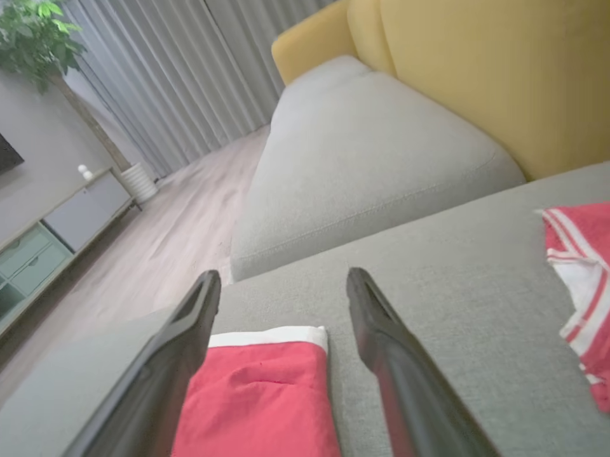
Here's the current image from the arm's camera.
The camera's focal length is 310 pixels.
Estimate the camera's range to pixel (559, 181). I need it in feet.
approximately 1.2 feet
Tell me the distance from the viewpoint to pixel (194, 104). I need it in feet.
approximately 11.5 feet
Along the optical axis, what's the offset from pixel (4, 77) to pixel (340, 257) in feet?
approximately -6.6 feet
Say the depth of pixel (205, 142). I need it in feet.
approximately 12.2 feet
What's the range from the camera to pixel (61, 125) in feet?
approximately 9.3 feet
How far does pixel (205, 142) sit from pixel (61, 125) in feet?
approximately 4.7 feet
